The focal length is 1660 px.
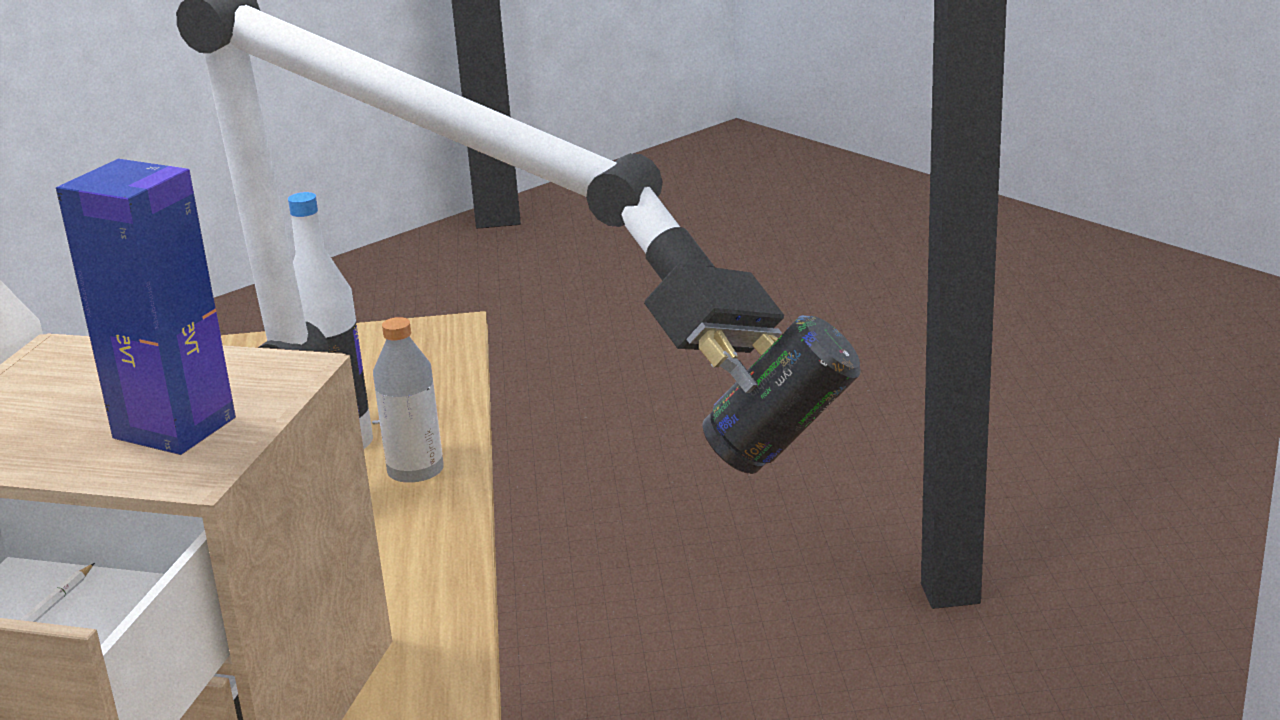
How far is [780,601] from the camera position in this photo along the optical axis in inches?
121.88

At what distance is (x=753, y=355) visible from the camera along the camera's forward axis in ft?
13.183

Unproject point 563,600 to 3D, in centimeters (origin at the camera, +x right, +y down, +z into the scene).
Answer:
(-14.5, 45.5, 313.8)

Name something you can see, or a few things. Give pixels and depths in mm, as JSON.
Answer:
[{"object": "bottle", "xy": [407, 406], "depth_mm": 1785}, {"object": "jar", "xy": [782, 394], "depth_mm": 1430}]

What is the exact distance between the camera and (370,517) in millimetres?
1495

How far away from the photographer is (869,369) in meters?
3.918

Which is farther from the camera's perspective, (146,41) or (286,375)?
(146,41)

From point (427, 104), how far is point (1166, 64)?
3209 mm

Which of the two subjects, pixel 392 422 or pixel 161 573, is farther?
pixel 392 422

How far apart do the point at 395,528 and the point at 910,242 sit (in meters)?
3.058

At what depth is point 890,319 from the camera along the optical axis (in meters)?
4.155

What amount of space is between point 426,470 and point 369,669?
35.0cm

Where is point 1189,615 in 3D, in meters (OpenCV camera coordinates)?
(0.988, 0.460, 2.986)

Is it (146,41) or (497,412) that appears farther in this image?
(146,41)

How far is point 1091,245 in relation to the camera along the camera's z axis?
4.498 m

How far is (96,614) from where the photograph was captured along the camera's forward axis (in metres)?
1.350

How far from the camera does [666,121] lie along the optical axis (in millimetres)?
5429

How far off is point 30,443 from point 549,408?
2529 millimetres
